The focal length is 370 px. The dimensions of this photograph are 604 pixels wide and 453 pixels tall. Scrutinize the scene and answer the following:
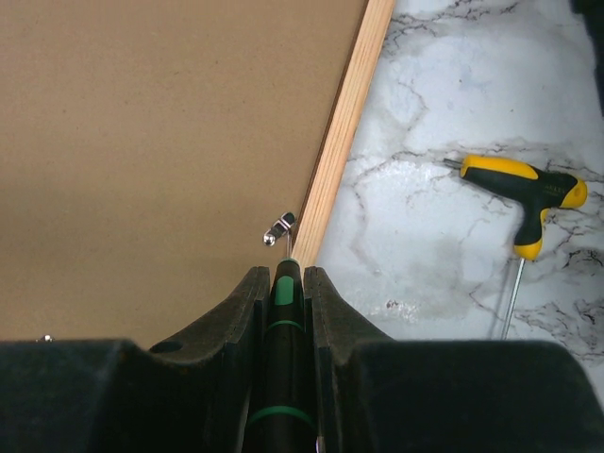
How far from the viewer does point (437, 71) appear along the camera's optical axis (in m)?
0.218

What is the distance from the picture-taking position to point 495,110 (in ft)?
0.729

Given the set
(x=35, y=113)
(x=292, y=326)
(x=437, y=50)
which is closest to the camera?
(x=292, y=326)

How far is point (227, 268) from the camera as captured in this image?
20.9 cm

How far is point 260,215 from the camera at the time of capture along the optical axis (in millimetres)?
208

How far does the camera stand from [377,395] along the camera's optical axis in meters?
0.031

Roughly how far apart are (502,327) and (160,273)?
0.693ft

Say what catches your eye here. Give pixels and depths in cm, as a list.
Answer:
- small metal retaining clip [280, 227]: 20.9 cm
- brown backing board [152, 142]: 20.1 cm
- yellow-and-black T-handle key [528, 193]: 21.4 cm
- green-and-black screwdriver [281, 316]: 11.7 cm

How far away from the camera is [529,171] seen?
21.1 centimetres

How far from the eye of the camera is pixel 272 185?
0.207 m

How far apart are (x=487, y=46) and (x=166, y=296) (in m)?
0.238

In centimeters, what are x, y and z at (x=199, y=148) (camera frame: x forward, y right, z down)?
(20.3, -5.8, -4.4)

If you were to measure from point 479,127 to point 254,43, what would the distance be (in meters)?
0.141

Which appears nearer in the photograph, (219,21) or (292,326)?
(292,326)

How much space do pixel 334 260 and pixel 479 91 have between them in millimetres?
134

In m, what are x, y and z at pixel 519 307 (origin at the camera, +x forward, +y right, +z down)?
(0.233, 0.136, 0.050)

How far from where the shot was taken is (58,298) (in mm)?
204

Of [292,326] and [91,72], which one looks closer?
[292,326]
